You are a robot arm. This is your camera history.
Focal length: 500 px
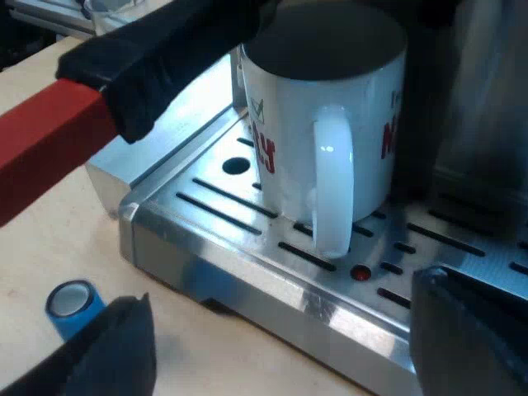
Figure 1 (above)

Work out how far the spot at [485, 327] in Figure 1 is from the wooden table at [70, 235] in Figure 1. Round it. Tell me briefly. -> It's about 0.35 m.
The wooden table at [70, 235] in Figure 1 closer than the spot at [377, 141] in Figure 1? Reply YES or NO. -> NO
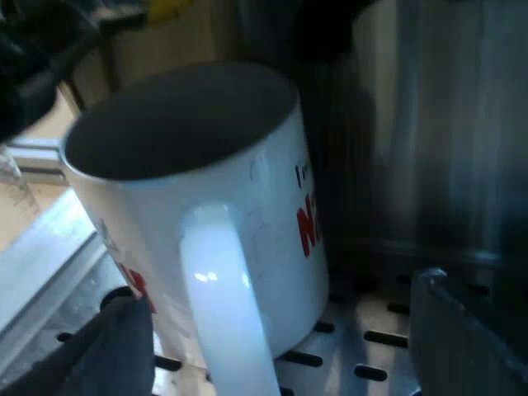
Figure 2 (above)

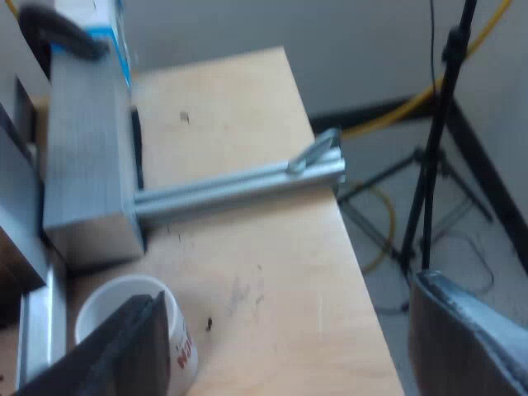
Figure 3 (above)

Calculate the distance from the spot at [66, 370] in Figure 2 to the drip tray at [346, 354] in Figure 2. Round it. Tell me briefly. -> Close to 0.13 m.
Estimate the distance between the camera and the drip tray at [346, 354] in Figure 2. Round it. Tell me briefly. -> I'd say 0.19 m.
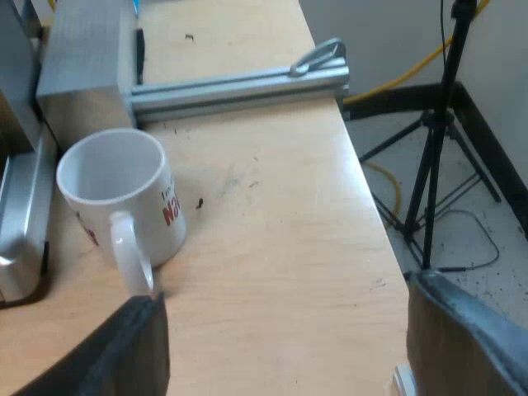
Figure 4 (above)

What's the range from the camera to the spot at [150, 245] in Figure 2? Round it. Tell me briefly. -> Approximately 0.15 m.
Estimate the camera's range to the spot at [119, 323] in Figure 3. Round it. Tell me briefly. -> The spot at [119, 323] in Figure 3 sits about 0.09 m away.
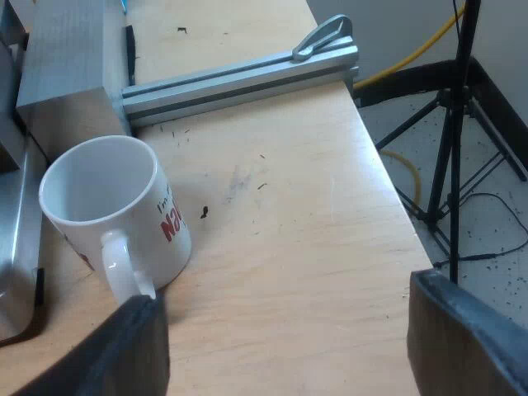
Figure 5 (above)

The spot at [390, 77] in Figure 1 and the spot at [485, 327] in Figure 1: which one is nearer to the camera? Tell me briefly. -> The spot at [485, 327] in Figure 1 is closer.
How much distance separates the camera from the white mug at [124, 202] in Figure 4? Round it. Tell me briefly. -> Looks like 0.37 m.
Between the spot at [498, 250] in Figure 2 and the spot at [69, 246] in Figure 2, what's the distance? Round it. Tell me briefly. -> My estimate is 0.23 m.
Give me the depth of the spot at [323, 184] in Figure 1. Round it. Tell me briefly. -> About 0.21 m.
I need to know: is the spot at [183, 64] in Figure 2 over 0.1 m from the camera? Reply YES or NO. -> YES
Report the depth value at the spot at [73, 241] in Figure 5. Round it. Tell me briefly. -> Close to 0.34 m.
